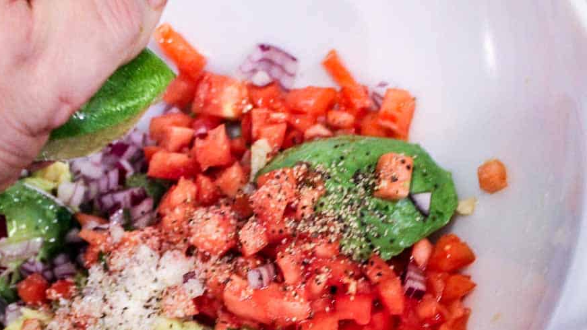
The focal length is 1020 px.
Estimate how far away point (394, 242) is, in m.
0.376
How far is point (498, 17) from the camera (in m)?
0.374
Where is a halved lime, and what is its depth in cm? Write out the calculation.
Position in the image: (110, 109)
Edges: (41, 157), (164, 62)
Size in pixels = √((164 − 41)² + (157 − 62)²) = 155 px
Physical size ≈ 5.2 cm
Distance = focal length × physical size / size in pixels = 1020 × 5.2 / 155 = 34.2 cm
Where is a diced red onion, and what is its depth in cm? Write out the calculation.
Position in the image: (270, 66)
Edges: (242, 64), (296, 69)
Size in pixels = √((296 − 242)² + (69 − 64)²) = 54 px
Physical size ≈ 2.3 cm
Distance = focal length × physical size / size in pixels = 1020 × 2.3 / 54 = 43.4 cm
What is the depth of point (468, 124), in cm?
38.3
